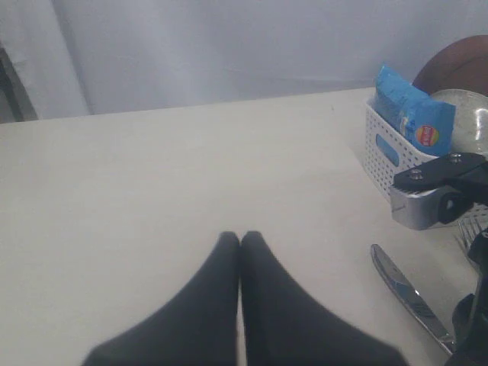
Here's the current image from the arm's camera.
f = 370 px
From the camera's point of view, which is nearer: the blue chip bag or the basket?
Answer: the blue chip bag
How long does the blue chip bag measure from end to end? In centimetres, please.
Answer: around 8.7 cm
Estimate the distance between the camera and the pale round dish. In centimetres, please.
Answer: around 33.9 cm
